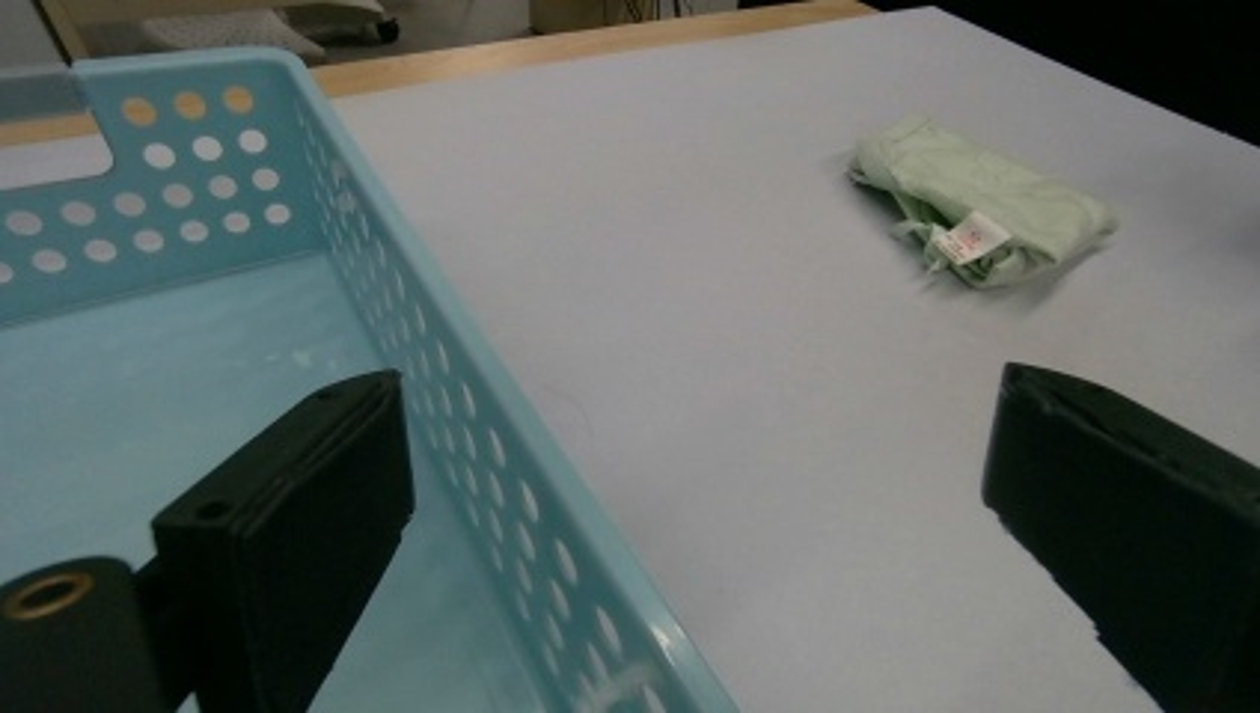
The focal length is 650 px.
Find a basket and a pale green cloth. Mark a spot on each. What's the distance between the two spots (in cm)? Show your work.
Basket: at (221, 274), depth ~ 25.8 cm
Pale green cloth: at (946, 179), depth ~ 33.4 cm
Offset in the image plane ~ 33.4 cm
Depth offset = 33.4 - 25.8 = 7.6 cm
Distance = sqrt(offset in the image plane**2 + depth offset**2) = sqrt(33.4**2 + 7.6**2) = 34.3 cm
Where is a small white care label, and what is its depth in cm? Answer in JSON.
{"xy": [979, 233], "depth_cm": 30.1}
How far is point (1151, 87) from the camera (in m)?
0.603
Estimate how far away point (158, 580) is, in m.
0.060
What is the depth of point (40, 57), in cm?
101.1
